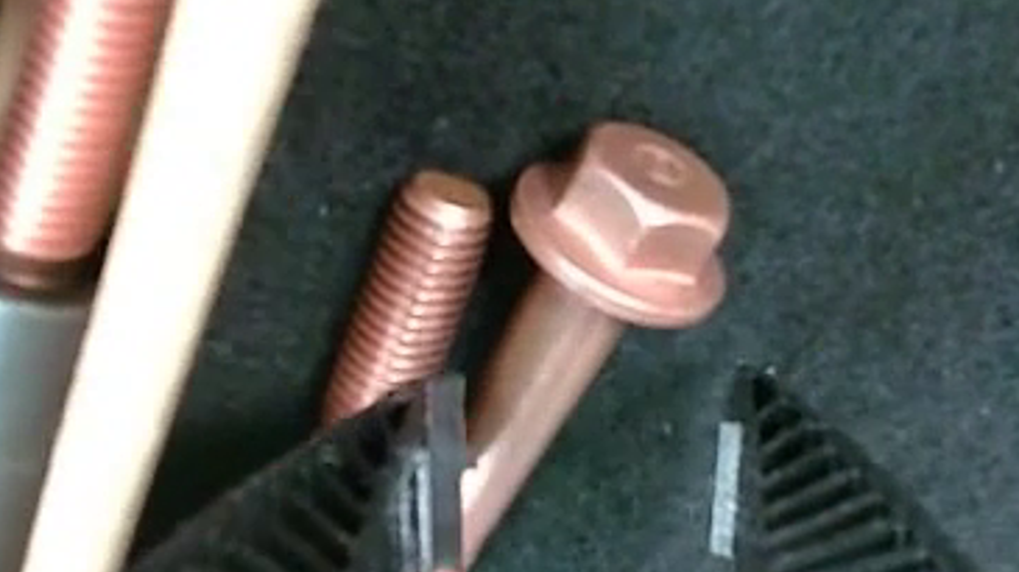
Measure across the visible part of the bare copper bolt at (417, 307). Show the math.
Physical span ~ 1.2 cm
Endpoints: (365, 288), (459, 322)
Span in pixels = sqrt((459 - 365)**2 + (322 - 288)**2) = 100 px
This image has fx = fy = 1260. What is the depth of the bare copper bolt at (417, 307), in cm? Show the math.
Distance = focal length * physical span / span in pixels = 1260 * 1.2 / 100 = 15.1 cm
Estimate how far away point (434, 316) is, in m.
0.150
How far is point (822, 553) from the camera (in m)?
0.097
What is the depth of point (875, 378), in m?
0.173
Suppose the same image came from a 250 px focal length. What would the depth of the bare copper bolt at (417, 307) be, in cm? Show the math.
Distance = focal length * physical span / span in pixels = 250 * 1.2 / 100 = 3.0 cm
